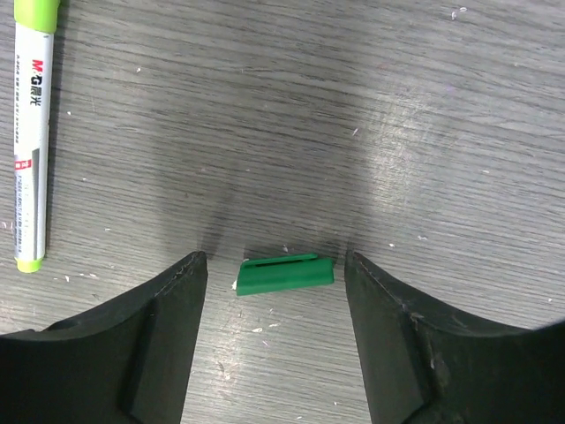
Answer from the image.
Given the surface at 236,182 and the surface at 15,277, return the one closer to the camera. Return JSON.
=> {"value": "surface at 236,182"}
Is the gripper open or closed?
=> Open
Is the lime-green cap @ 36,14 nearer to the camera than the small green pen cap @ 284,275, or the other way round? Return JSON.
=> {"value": "lime-green cap"}
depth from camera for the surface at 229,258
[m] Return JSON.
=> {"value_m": 0.152}
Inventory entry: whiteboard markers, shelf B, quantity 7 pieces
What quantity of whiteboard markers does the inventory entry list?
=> 7 pieces
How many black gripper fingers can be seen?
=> There are two black gripper fingers.
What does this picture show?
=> A small dark-green object lies between two black gripper fingers on a grey wood-grain surface, with a white and lime-green marker at the left.
